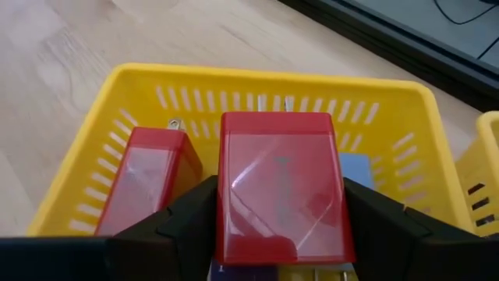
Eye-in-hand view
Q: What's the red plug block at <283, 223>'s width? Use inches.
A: 1.6 in
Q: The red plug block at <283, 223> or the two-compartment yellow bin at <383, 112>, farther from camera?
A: the two-compartment yellow bin
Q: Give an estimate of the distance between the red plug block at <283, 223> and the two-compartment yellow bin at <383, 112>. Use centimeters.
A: 7.7 cm
